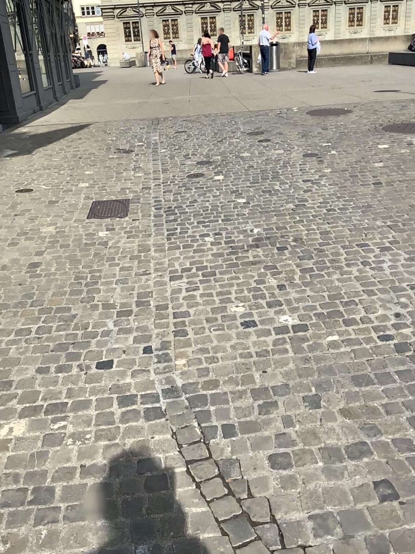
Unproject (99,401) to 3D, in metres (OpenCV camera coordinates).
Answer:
(-0.50, 0.57, 2.53)

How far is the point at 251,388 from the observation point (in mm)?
2548

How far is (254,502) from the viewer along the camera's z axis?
194cm

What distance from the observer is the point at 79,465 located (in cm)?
214

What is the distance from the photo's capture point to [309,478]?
2.02 m

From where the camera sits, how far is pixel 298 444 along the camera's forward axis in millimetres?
2188

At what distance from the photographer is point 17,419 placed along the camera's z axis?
2.42 metres

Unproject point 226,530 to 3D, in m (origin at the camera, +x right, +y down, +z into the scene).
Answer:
(0.06, 0.85, 1.83)

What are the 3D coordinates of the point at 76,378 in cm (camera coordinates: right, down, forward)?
(-65, 50, 270)

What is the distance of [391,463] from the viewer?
2.05 m

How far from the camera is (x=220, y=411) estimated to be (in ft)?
7.95

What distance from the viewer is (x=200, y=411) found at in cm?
243

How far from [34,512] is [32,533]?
92mm

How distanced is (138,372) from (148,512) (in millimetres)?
894
